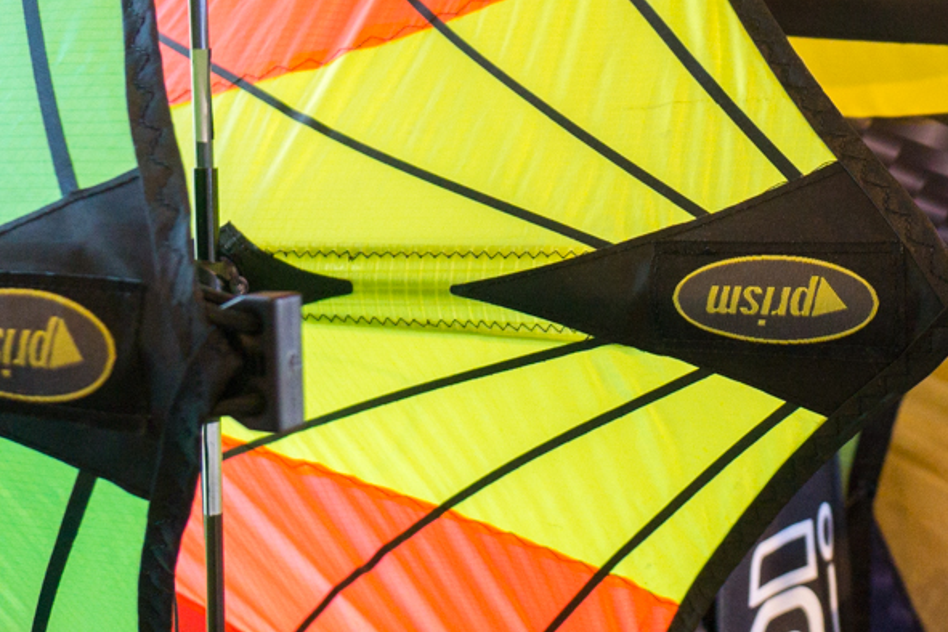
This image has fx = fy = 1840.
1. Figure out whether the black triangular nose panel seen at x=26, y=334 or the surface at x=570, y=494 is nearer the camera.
the black triangular nose panel seen at x=26, y=334
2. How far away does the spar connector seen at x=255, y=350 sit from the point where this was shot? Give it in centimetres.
64.8 cm
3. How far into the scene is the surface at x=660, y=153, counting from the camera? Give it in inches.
35.3 in
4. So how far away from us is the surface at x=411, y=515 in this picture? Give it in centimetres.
97.6 cm
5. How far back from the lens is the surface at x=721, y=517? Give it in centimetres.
96.5 cm
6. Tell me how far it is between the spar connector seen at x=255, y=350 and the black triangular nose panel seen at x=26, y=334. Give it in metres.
0.088 m
